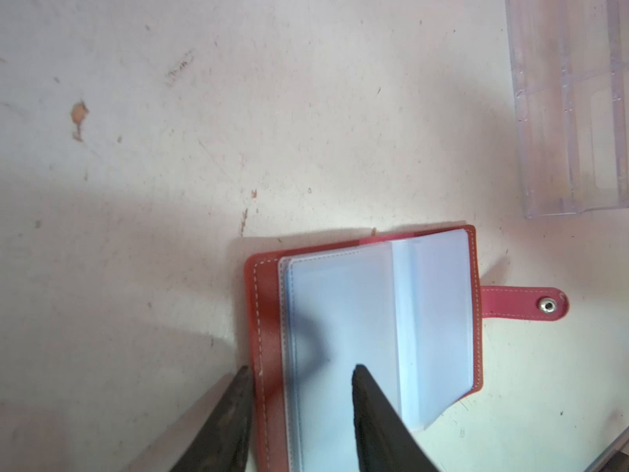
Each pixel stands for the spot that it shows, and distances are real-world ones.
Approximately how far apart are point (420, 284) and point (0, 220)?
6.20 inches

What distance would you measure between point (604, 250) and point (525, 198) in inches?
9.59

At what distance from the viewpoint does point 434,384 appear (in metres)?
0.149

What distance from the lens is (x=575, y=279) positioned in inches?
11.75

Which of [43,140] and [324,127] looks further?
[324,127]

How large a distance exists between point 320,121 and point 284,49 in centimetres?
3.0

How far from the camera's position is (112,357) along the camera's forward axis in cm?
7.9

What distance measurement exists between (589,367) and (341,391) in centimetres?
38.6

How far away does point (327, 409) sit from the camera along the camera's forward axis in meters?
0.109

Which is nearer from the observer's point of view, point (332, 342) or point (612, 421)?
point (332, 342)

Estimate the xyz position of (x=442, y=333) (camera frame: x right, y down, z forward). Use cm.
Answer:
(7.1, 5.1, 15.1)

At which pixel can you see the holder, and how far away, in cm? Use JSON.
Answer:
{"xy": [433, 306], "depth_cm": 14.6}

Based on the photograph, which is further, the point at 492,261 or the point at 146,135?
the point at 492,261

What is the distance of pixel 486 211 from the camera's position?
194 millimetres

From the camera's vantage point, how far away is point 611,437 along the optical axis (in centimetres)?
37.2

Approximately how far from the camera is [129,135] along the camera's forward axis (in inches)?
3.12

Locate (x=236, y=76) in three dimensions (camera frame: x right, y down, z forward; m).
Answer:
(-0.029, -0.056, 0.097)

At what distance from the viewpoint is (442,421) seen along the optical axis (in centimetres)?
17.2
